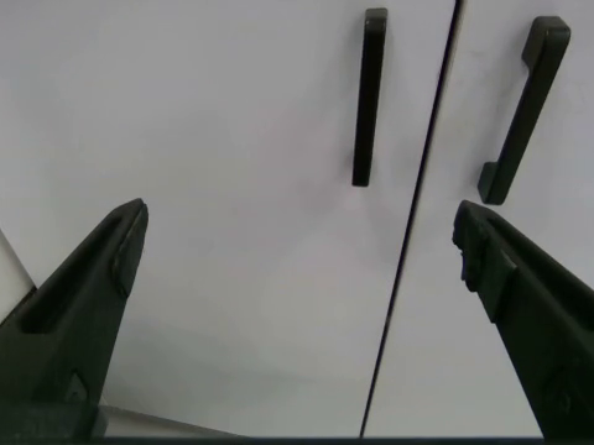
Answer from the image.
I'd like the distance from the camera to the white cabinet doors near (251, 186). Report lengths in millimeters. 303 mm
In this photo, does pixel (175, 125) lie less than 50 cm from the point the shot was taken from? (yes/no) yes
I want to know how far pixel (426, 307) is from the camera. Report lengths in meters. 0.334 m
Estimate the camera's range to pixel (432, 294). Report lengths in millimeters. 324 mm
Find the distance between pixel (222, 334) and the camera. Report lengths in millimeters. 437 mm
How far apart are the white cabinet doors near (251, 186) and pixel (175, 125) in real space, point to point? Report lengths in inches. 2.8 in
